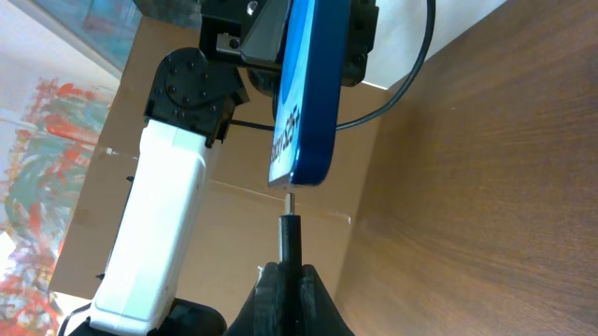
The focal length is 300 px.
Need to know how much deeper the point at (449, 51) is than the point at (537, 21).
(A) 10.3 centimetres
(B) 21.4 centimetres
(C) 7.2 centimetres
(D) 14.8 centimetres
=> B
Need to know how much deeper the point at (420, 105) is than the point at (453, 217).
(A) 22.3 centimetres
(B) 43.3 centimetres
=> A
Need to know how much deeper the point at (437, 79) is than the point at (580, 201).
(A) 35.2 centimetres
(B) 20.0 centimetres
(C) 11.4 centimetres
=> A
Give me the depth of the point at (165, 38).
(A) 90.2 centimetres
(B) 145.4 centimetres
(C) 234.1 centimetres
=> A
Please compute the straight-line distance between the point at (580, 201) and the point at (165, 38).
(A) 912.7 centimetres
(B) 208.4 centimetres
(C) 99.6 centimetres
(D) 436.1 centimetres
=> C
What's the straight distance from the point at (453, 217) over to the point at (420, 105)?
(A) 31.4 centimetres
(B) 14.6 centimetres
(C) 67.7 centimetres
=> A
